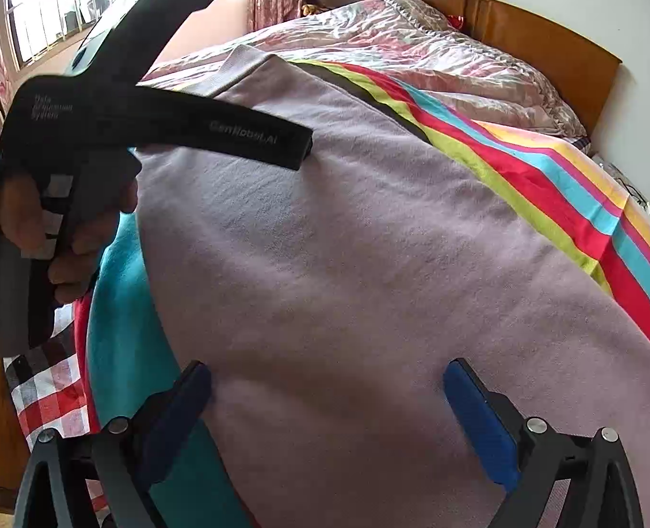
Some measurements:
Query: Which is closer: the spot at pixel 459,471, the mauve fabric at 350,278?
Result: the spot at pixel 459,471
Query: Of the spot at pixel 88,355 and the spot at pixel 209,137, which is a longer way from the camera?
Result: the spot at pixel 88,355
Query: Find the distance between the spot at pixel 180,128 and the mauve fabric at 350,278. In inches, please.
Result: ~3.7 in
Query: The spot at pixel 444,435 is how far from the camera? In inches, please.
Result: ~3.5 in
